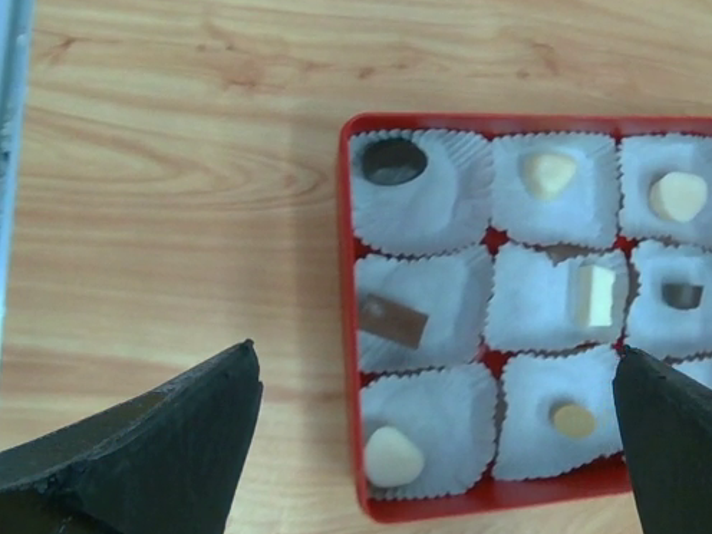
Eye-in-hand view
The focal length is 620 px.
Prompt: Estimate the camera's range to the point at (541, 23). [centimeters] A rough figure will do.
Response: 38 cm

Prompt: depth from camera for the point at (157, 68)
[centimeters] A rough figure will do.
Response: 36 cm

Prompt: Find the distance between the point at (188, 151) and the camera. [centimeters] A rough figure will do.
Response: 36 cm

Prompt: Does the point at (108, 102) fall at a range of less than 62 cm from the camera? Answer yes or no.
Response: Yes

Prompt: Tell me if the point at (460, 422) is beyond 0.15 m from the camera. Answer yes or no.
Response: Yes

